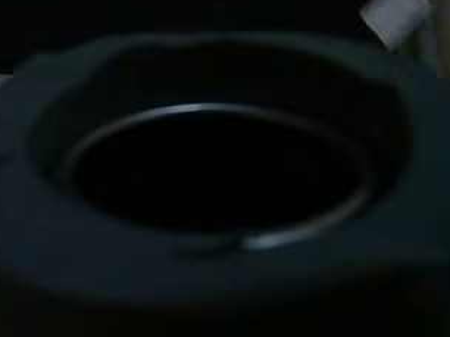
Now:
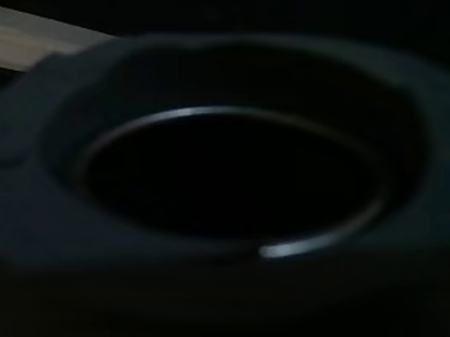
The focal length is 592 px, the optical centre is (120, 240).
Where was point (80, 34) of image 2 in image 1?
out of view
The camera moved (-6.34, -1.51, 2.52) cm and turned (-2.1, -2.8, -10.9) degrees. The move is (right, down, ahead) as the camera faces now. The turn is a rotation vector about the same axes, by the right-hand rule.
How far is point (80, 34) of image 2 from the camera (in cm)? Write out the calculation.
Match in image 1: out of view, so can't triangulate
Depth by eye ≈ 47.5 cm
